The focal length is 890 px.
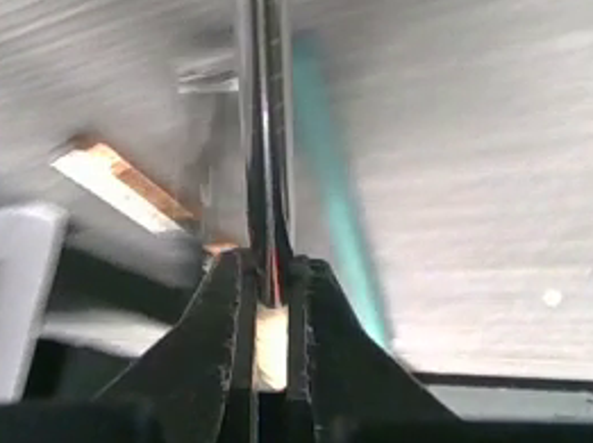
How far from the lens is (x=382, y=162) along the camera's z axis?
149 mm

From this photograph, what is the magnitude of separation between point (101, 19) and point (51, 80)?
2.6cm

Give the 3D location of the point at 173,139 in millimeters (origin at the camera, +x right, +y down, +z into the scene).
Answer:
(-21, -14, 155)

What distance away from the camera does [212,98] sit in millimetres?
137

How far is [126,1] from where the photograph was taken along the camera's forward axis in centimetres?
11.2

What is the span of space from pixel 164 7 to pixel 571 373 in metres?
0.221

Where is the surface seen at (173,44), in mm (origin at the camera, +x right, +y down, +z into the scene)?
(-17, -24, 121)

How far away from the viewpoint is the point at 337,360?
9.6 centimetres

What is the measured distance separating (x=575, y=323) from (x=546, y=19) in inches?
5.71

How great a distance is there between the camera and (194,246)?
216mm

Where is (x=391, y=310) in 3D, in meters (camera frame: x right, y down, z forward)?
(0.026, 0.024, 0.250)

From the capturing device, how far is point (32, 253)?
0.676 ft

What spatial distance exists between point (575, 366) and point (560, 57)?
0.195 metres

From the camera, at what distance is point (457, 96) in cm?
12.1

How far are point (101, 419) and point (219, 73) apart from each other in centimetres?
9.1

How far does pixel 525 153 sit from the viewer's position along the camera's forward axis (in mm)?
135

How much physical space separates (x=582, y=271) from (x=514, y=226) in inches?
1.11

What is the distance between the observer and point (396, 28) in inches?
4.19
